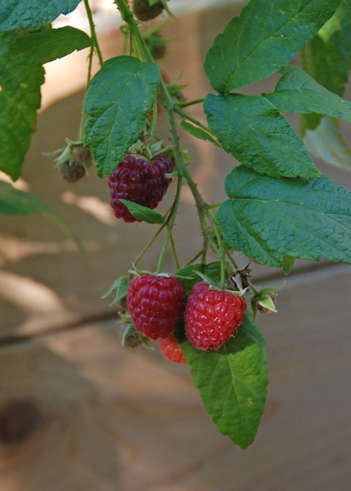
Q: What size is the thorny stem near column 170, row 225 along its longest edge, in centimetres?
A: 3.0
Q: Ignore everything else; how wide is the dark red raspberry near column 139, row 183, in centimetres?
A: 2.3
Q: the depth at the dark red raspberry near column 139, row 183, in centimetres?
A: 19.6
